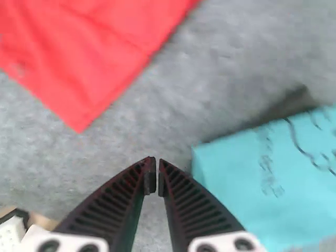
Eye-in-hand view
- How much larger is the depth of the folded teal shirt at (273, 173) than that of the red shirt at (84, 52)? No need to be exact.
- 3 cm, approximately.
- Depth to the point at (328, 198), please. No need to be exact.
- That's 26 cm.
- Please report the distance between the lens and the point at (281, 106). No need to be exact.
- 25 cm, roughly.
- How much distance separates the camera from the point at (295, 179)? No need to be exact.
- That's 25 cm.
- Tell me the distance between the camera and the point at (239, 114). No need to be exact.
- Around 26 cm.
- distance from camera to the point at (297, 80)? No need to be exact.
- Roughly 26 cm.
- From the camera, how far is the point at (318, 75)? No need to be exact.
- The camera is 26 cm from the point at (318, 75).
